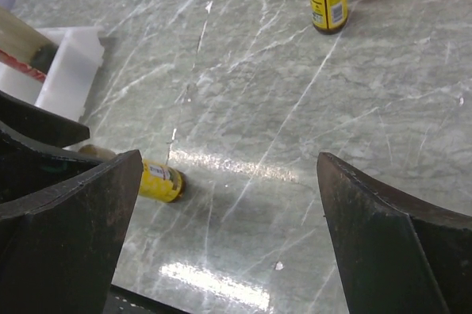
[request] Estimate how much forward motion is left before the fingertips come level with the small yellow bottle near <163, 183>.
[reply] 9.1 centimetres
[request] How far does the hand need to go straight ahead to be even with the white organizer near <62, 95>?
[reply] 24.3 centimetres
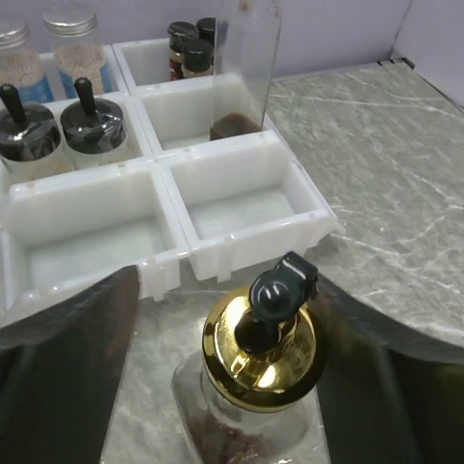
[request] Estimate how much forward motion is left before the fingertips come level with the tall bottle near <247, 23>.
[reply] 30.8 centimetres
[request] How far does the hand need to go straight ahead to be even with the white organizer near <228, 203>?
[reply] 24.5 centimetres
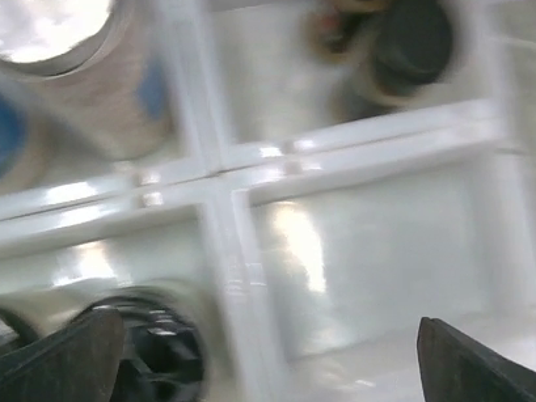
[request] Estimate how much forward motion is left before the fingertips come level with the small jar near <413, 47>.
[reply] 12.8 centimetres
